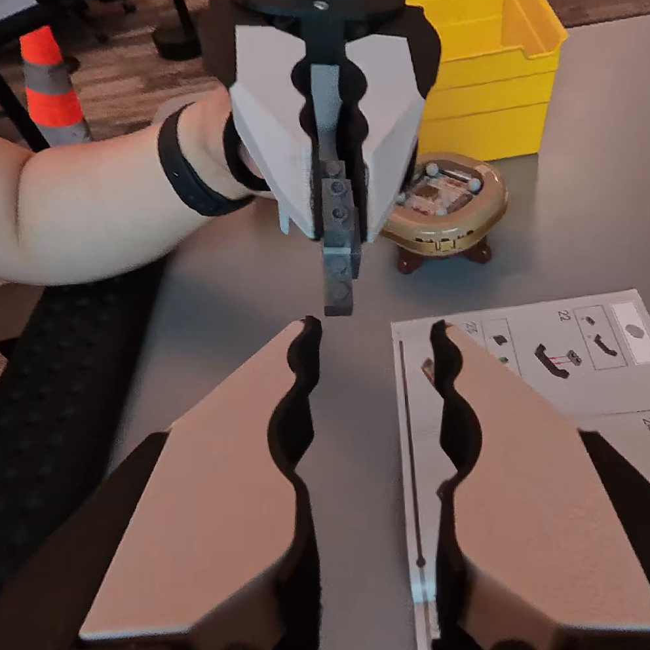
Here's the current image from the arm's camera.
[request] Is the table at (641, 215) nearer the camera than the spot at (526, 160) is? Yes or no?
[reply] Yes
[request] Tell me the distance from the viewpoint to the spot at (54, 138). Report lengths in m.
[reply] Looks like 1.33 metres.
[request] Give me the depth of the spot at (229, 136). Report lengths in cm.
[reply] Looks like 22 centimetres.
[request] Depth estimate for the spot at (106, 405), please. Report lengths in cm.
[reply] 37 centimetres, roughly.
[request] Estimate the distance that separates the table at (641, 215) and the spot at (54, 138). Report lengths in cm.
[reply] About 130 centimetres, straight-line.
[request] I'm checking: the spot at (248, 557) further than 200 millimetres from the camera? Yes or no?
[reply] No
